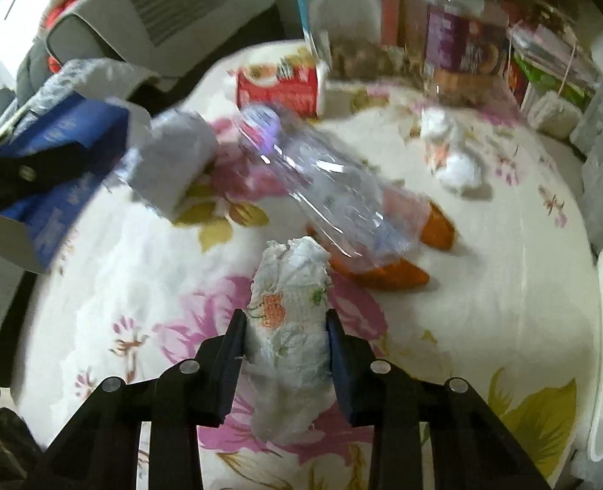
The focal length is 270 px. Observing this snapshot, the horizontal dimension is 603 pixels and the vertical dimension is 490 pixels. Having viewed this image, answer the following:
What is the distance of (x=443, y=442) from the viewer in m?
0.049

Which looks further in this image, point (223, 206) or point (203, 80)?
point (203, 80)

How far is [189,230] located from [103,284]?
0.343 ft

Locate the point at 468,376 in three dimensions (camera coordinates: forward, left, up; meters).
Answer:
(0.128, -0.107, -0.082)

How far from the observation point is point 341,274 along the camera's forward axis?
0.168 meters

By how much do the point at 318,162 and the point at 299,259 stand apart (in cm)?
6.8

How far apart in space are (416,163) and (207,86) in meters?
0.313

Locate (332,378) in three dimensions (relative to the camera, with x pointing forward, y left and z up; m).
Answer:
(0.090, -0.012, -0.050)

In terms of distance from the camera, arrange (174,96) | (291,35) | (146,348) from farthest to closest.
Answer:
(291,35) → (174,96) → (146,348)

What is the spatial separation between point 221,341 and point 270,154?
0.369 feet

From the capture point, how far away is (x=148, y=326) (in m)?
0.173

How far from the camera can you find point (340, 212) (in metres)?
0.145

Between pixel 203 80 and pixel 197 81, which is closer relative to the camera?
pixel 203 80

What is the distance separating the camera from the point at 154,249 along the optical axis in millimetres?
203

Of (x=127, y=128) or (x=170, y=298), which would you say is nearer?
(x=127, y=128)

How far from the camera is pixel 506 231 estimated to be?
0.539 feet

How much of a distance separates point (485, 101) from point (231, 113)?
1.024 ft

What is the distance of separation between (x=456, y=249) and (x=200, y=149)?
21.4 centimetres

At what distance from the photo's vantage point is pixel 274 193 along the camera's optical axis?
0.686ft

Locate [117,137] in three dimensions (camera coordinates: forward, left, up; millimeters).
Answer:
(118, 106, 64)

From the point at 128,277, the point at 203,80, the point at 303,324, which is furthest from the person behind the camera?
the point at 203,80

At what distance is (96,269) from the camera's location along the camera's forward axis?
205 millimetres

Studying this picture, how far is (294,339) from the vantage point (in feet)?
0.319
